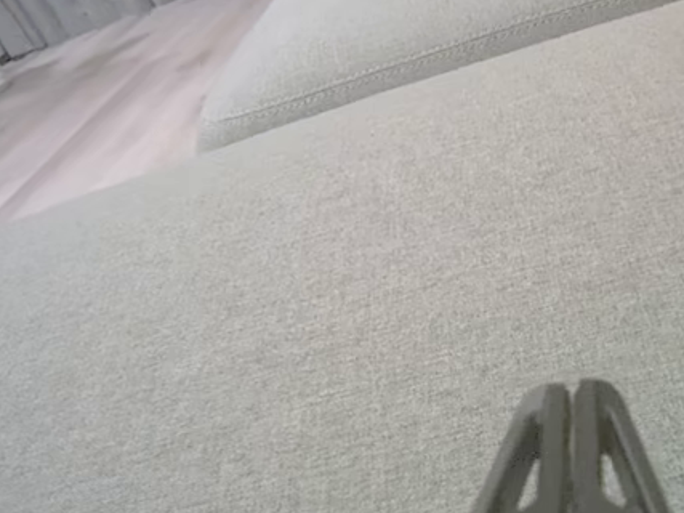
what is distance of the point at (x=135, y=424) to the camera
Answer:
27.2 centimetres
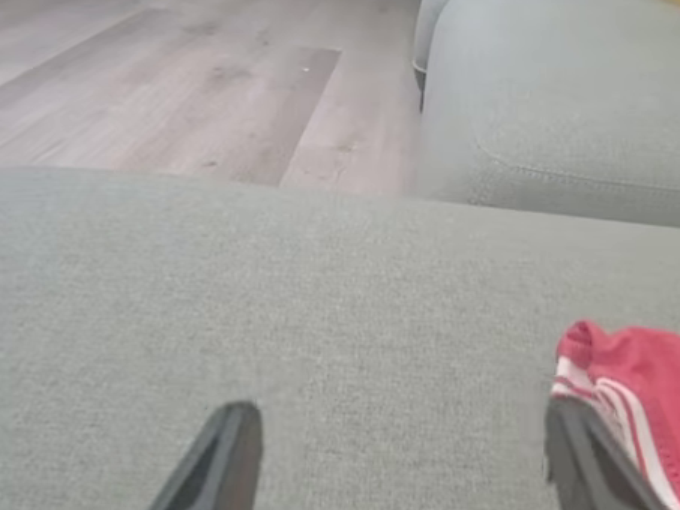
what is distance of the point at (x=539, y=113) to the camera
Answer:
75.4 centimetres
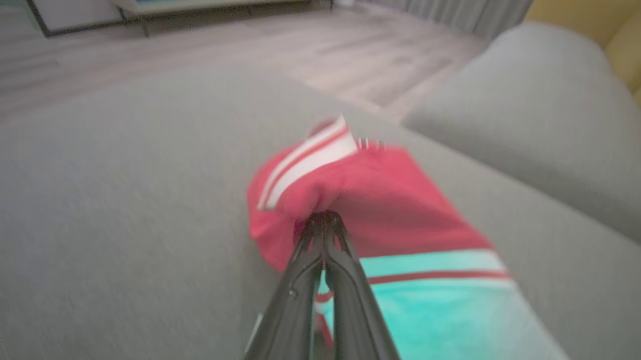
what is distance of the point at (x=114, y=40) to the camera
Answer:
146.2 centimetres
